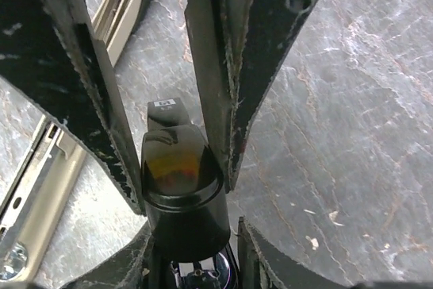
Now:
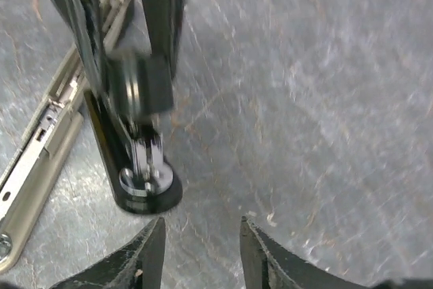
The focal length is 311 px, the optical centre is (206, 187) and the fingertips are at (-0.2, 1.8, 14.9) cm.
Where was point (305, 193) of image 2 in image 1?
[380, 182]
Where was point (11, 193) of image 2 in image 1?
[22, 199]
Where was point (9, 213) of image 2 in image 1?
[22, 222]
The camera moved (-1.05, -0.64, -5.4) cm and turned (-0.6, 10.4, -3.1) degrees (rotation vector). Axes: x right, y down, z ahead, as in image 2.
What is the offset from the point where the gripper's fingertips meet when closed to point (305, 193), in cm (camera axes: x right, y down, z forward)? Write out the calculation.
Match in image 1: (380, 182)
Lens distortion: small
With the camera's turn undone = (380, 182) rotated by (0.6, -10.4, 3.1) degrees = (312, 186)
Parallax in x = 312 - 305 = 7 px, too small to triangulate
Depth by eye ≈ 30.5 cm
Right of the camera = (x - centre x) · depth / focal length = (305 - 206) · 30.5 / 311 = 9.7 cm
Down from the camera = (y - centre y) · depth / focal length = (193 - 187) · 30.5 / 311 = 0.6 cm
Offset = (right, down, depth) - fingertips = (9.7, 0.6, 30.5) - (-0.2, 1.8, 14.9) = (9.9, -1.2, 15.6) cm
Between the fingers? no
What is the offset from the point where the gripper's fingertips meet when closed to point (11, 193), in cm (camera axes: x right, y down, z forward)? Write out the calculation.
Match in image 1: (22, 199)
Lens distortion: small
With the camera's turn undone = (22, 199) rotated by (0.6, -10.4, 3.1) degrees = (-65, 184)
Parallax in x = -65 - 11 = -76 px
Pixels from centre = -65 - 206 = -271 px
Depth = (focal length · move right - pixels from centre · move ahead) / parallax = (311 · (-1.05) - (-271) · (-5.4)) / (-76) = (-326.55 - 1463.4) / (-76) = -1789.95 / (-76) = 23.6 cm
Right of the camera ≈ -15.0 cm
Down from the camera ≈ 0.4 cm
Offset = (right, down, depth) - fingertips = (-15.0, 0.4, 23.6) - (-0.2, 1.8, 14.9) = (-14.8, -1.4, 8.7) cm
Between the fingers? no
